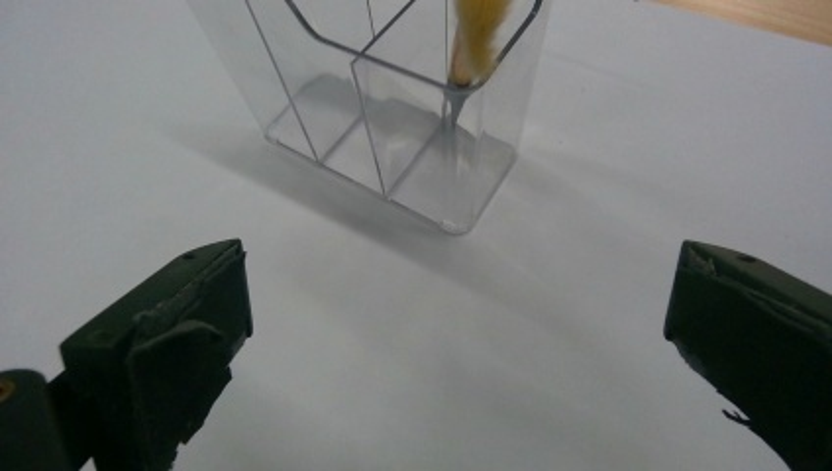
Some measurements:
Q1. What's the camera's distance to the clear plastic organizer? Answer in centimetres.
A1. 14.2 centimetres.

